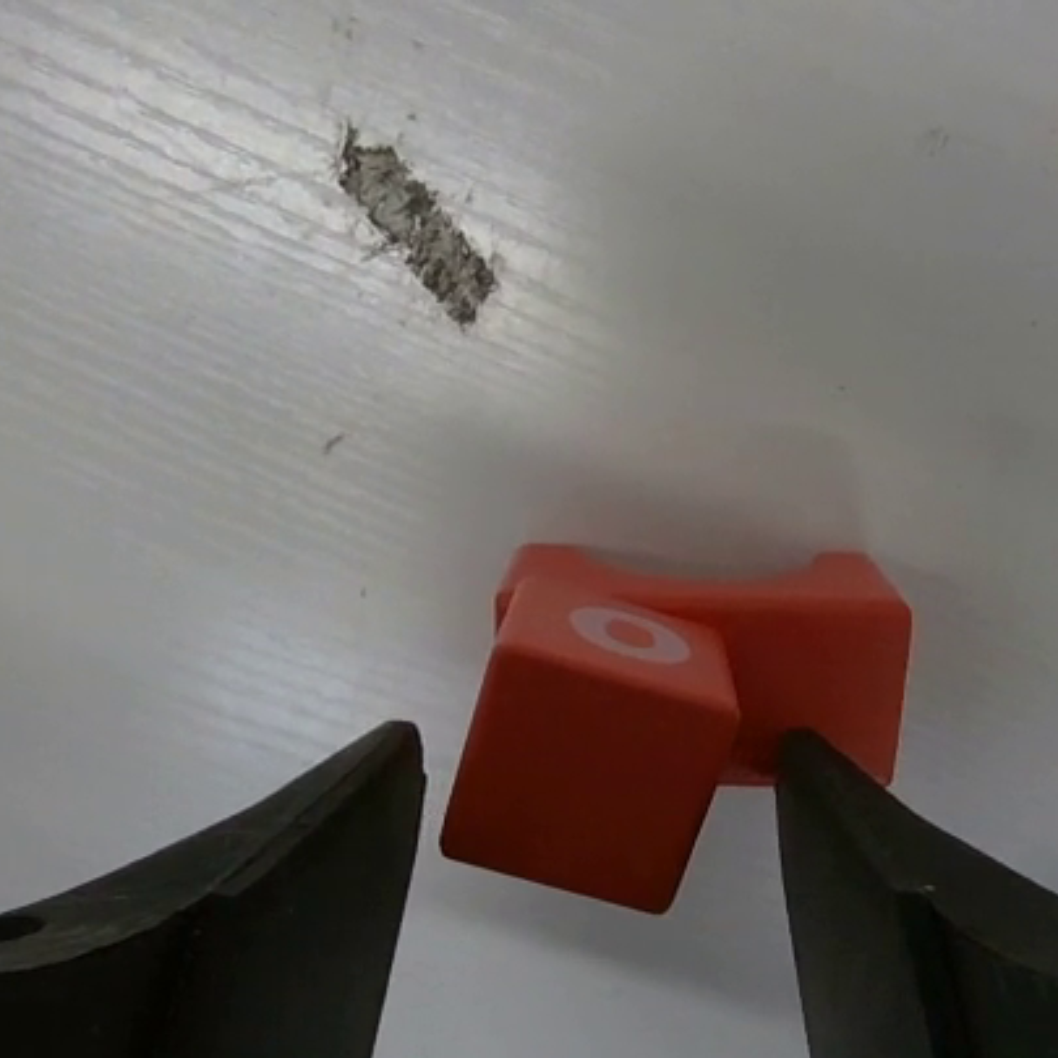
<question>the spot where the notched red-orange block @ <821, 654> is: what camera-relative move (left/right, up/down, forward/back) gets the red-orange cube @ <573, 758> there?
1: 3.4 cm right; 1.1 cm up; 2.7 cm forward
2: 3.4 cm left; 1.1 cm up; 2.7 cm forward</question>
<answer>1</answer>
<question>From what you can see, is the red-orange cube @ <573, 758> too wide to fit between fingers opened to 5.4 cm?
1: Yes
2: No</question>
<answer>2</answer>
